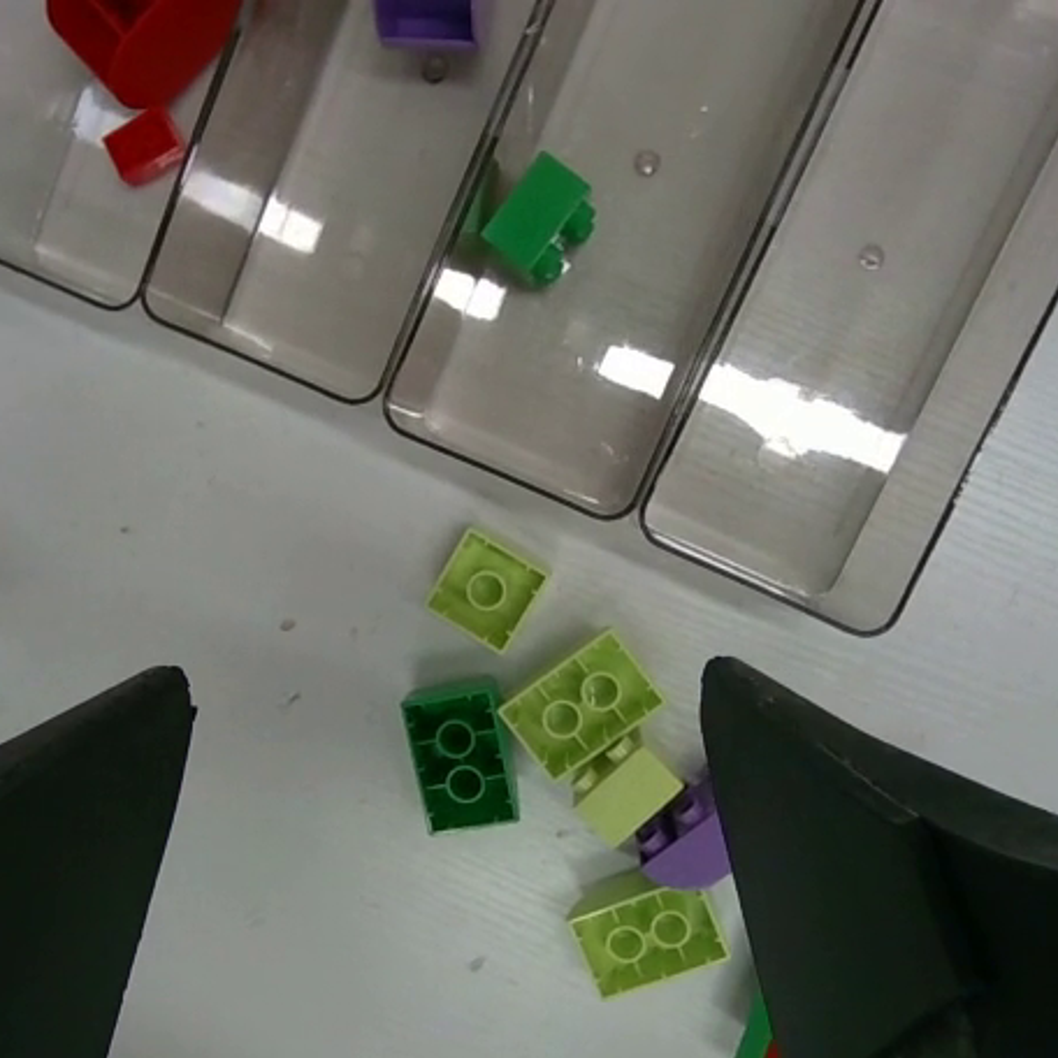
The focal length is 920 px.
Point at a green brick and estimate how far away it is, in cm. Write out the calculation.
Location: (643, 933)
Opposite edges: (581, 949), (708, 905)
Apparent size = sqrt((708 - 581)**2 + (949 - 905)**2) = 134 px
Actual size ~ 4.6 cm
Distance = focal length * actual size / apparent size = 920 * 4.6 / 134 = 31.6 cm
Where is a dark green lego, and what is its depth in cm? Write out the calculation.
Location: (458, 736)
Opposite edges: (445, 684), (478, 827)
Apparent size = sqrt((478 - 445)**2 + (827 - 684)**2) = 147 px
Actual size ~ 5.0 cm
Distance = focal length * actual size / apparent size = 920 * 5.0 / 147 = 31.3 cm
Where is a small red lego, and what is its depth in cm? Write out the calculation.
Location: (149, 145)
Opposite edges: (116, 164), (175, 130)
Apparent size = sqrt((175 - 116)**2 + (164 - 130)**2) = 68 px
Actual size ~ 2.3 cm
Distance = focal length * actual size / apparent size = 920 * 2.3 / 68 = 31.1 cm
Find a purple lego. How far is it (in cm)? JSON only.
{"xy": [685, 852], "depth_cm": 29.5}
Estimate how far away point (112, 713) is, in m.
0.119
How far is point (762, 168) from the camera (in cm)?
30.0
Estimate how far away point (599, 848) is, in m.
0.330
